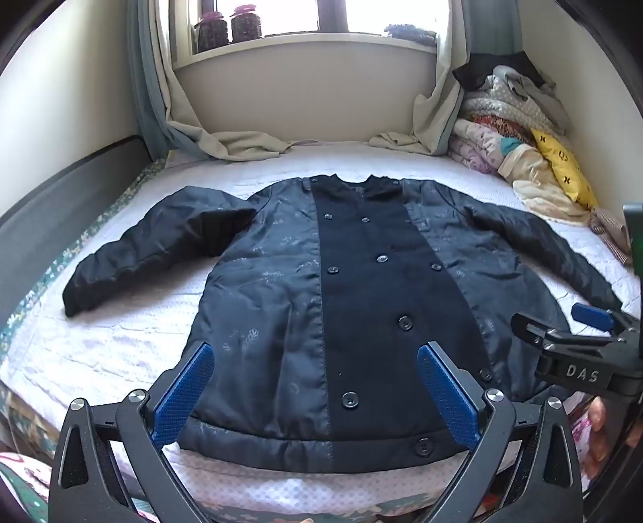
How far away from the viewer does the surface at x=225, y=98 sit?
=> 85.0cm
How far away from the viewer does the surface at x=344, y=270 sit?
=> 31.0cm
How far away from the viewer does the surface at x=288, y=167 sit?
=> 75.8cm
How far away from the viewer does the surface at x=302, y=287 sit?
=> 28.0cm
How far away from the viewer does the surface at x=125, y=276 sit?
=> 29.6cm
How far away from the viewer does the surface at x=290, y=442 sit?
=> 16.0cm
